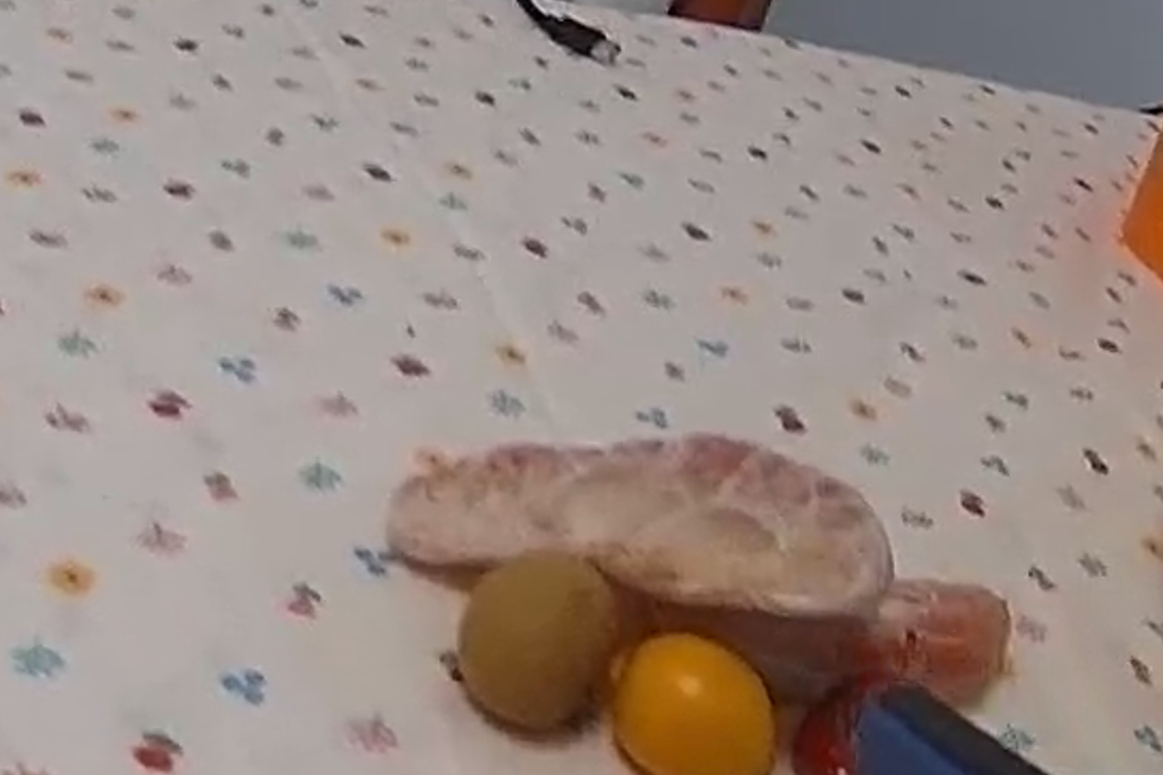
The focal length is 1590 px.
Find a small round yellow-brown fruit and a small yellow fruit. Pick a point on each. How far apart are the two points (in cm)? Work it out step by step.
Small round yellow-brown fruit: at (543, 615), depth ≈ 24.8 cm
Small yellow fruit: at (686, 701), depth ≈ 24.3 cm
Gap in the image plane ≈ 2.6 cm
Depth gap = 24.8 − 24.3 = 0.5 cm
Straight-line distance = √(gap in the image plane² + depth gap²) = √(2.6² + 0.5²) = 2.6 cm
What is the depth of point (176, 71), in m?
0.432
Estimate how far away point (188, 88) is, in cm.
42.7
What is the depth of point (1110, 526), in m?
0.350
